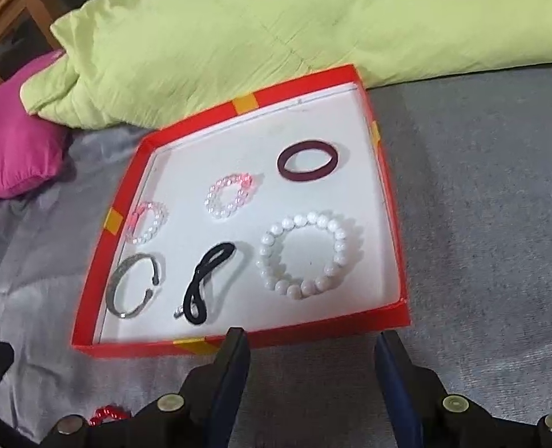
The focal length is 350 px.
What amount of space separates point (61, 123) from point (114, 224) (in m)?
0.288

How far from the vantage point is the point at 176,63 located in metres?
0.371

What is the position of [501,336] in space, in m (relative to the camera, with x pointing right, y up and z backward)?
(0.121, -0.060, -0.153)

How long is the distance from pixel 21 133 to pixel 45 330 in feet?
1.213

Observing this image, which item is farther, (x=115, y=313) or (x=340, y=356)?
(x=115, y=313)

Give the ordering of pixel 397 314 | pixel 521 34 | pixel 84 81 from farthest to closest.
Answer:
pixel 84 81, pixel 521 34, pixel 397 314

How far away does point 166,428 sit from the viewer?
0.068 m

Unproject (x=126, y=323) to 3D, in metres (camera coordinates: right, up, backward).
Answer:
(-0.128, -0.082, -0.270)

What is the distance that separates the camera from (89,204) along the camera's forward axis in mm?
445

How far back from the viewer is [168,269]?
11.25 inches

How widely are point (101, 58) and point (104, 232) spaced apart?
244 millimetres

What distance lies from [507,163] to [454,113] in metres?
0.077

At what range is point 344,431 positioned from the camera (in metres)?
0.158

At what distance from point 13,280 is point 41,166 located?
19.0 centimetres

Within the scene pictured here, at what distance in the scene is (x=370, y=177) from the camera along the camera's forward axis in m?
0.255

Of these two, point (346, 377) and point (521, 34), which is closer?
point (346, 377)

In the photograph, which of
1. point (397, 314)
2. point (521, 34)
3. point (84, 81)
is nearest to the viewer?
point (397, 314)

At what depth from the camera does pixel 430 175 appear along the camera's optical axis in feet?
0.792

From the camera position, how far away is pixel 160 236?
31.7cm

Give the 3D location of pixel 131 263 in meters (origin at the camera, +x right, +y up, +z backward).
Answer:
(-0.138, -0.036, -0.312)

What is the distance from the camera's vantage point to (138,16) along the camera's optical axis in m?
0.376

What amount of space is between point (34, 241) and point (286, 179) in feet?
1.452

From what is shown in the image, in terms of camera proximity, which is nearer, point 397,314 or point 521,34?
point 397,314
